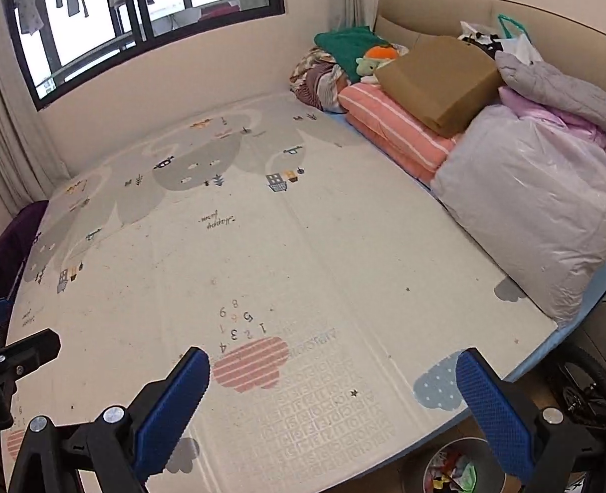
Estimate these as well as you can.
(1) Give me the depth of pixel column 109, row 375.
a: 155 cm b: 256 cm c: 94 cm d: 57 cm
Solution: d
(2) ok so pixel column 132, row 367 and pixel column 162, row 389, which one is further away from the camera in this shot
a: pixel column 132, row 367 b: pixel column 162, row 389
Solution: a
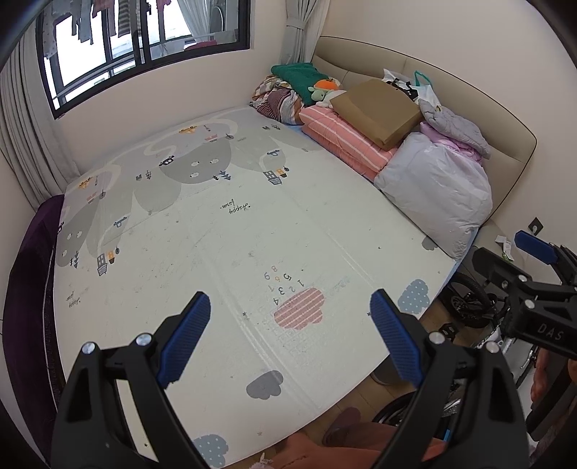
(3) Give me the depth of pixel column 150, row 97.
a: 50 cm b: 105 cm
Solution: b
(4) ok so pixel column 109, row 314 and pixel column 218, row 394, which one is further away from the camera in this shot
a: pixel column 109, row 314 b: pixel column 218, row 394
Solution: a
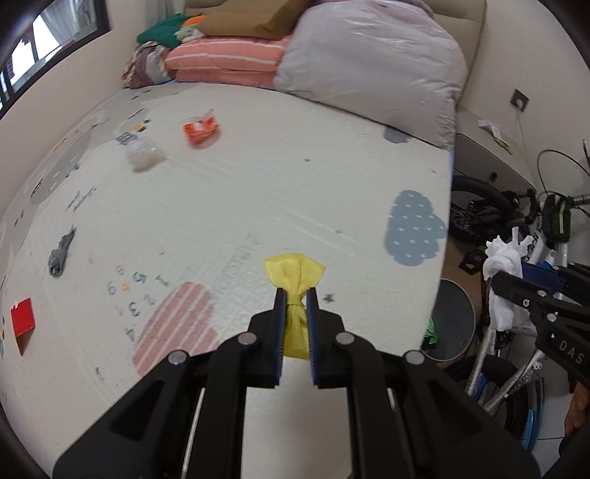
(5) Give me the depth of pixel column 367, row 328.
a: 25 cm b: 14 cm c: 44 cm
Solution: a
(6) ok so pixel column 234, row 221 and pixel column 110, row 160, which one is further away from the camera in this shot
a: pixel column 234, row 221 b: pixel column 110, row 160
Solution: b
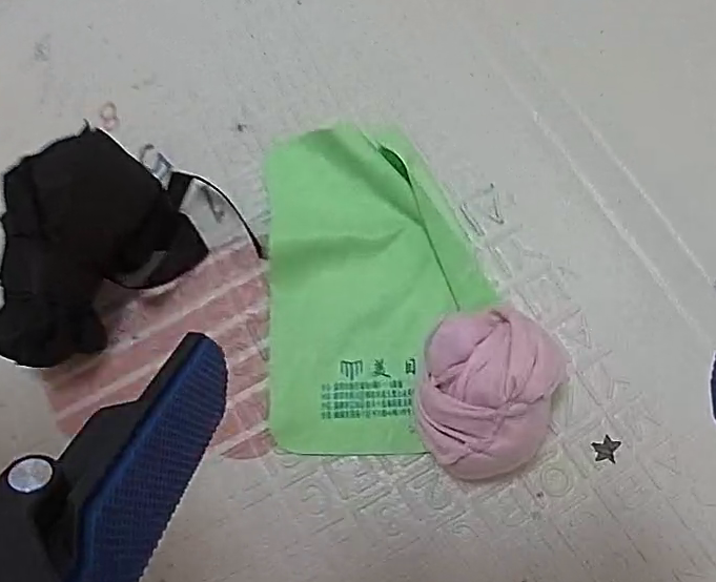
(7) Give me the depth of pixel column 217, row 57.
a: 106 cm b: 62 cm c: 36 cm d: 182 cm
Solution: c
